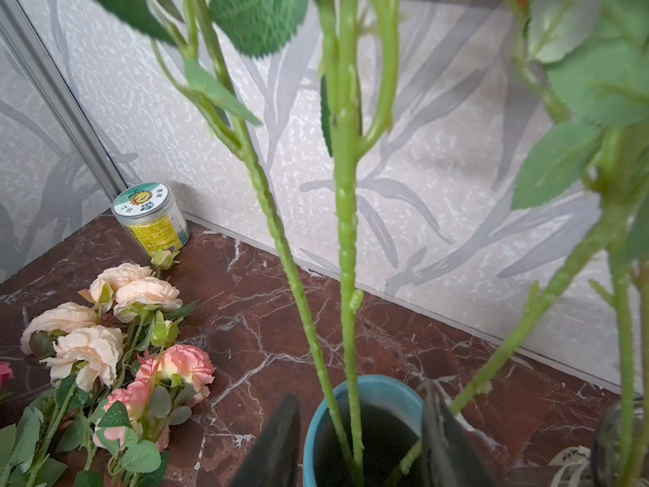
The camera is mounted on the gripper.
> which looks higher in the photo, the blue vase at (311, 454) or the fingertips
the fingertips
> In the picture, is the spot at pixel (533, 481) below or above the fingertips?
below
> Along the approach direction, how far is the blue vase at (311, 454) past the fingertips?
2.9 centimetres
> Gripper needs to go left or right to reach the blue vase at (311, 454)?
left
